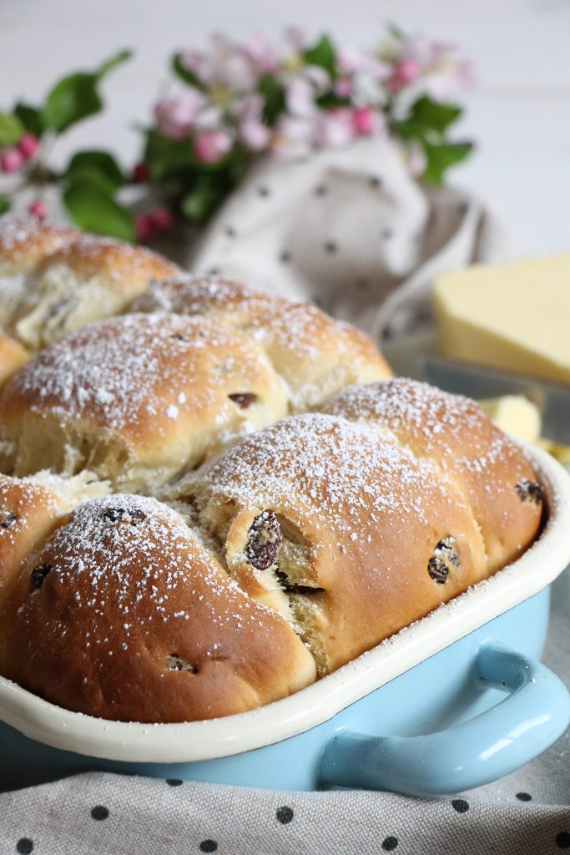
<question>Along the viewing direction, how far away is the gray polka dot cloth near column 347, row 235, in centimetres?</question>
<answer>Maybe 71.5 centimetres.</answer>
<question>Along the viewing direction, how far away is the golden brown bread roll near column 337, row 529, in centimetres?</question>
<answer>Maybe 39.0 centimetres.</answer>
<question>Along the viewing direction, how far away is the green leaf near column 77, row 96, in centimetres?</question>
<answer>Maybe 68.9 centimetres.</answer>
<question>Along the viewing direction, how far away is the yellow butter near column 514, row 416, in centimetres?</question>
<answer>Maybe 51.8 centimetres.</answer>
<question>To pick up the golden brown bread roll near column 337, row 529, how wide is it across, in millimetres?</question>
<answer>Around 73 millimetres across.</answer>
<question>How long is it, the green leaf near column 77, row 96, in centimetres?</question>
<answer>Looks like 4.7 centimetres.</answer>
